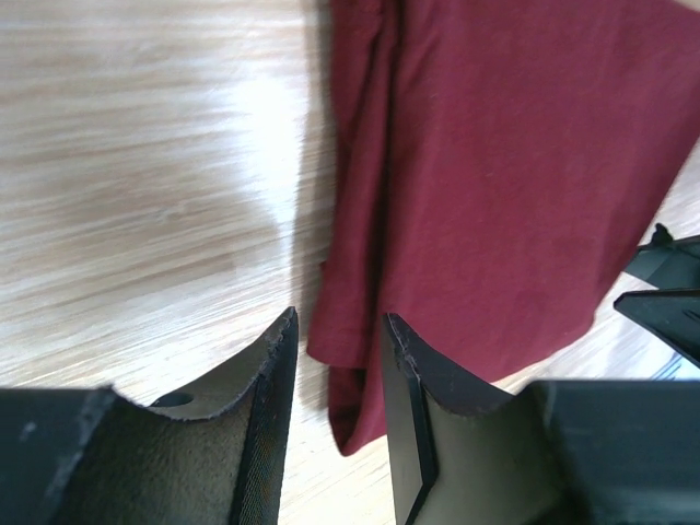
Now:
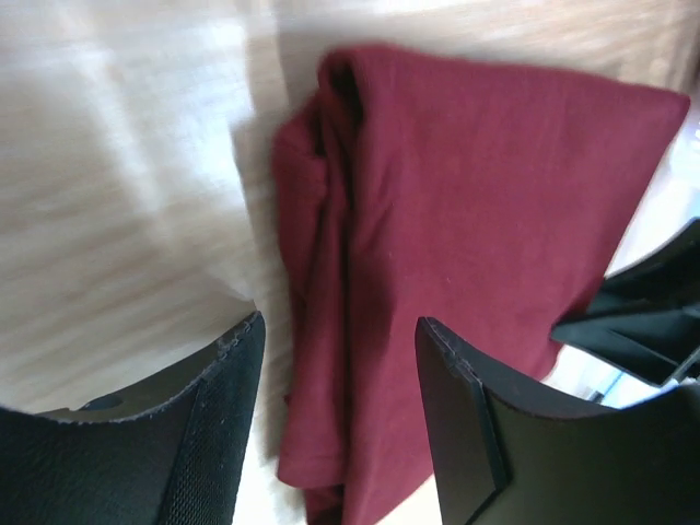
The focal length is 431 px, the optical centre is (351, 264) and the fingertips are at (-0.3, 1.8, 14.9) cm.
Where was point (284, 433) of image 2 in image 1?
[318, 298]
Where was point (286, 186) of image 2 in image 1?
[343, 14]
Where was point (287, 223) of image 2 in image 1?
[340, 60]
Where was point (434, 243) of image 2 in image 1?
[474, 128]
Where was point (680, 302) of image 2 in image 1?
out of view
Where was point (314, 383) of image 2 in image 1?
[350, 239]
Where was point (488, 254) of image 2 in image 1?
[531, 157]
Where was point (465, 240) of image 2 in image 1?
[509, 133]
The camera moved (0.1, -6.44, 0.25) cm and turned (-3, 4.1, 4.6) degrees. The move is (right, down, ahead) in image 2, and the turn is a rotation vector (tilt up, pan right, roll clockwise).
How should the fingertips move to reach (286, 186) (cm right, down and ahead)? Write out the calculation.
Match in image 1: (343, 14)
Lens distortion: small
With the camera's turn undone = (343, 14) rotated by (3, -4.1, -4.6) degrees = (290, -16)
Parallax in y = -16 - 186 = -202 px
Pixels from centre = -16 - 264 = -280 px
Depth = (focal length * move down - pixels from centre * move ahead) / parallax = (431 * (-6.44) - (-280) * 0.25) / (-202) = (-2775.64 - (-70)) / (-202) = -2705.64 / (-202) = 13.4 cm
Right of the camera = (x - centre x) * depth / focal length = (286 - 351) * 13.4 / 431 = -2.0 cm
Down from the camera = (y - centre y) * depth / focal length = (186 - 264) * 13.4 / 431 = -2.4 cm
Offset = (right, down, depth) - fingertips = (-2.0, -2.4, 13.4) - (-0.3, 1.8, 14.9) = (-1.7, -4.2, -1.5) cm
Between the fingers? no
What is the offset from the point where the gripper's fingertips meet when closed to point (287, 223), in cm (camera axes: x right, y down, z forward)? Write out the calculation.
Match in image 1: (340, 60)
Lens distortion: small
With the camera's turn undone = (340, 60) rotated by (3, -4.1, -4.6) degrees = (291, 33)
Parallax in y = 33 - 223 = -190 px
Pixels from centre = 33 - 264 = -231 px
Depth = (focal length * move down - pixels from centre * move ahead) / parallax = (431 * (-6.44) - (-231) * 0.25) / (-190) = (-2775.64 - (-57.75)) / (-190) = -2717.89 / (-190) = 14.3 cm
Right of the camera = (x - centre x) * depth / focal length = (287 - 351) * 14.3 / 431 = -2.1 cm
Down from the camera = (y - centre y) * depth / focal length = (223 - 264) * 14.3 / 431 = -1.4 cm
Offset = (right, down, depth) - fingertips = (-2.1, -1.4, 14.3) - (-0.3, 1.8, 14.9) = (-1.8, -3.2, -0.6) cm
Between the fingers? no
